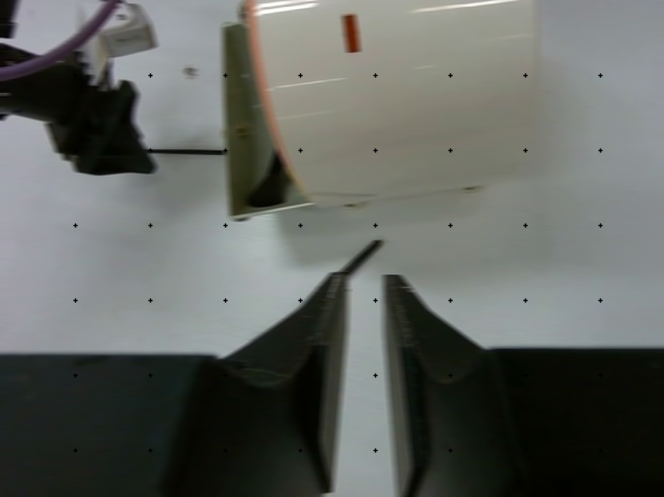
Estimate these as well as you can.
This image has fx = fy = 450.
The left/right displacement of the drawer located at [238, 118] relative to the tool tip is 13 cm to the left.
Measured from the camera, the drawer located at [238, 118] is 46 cm away.
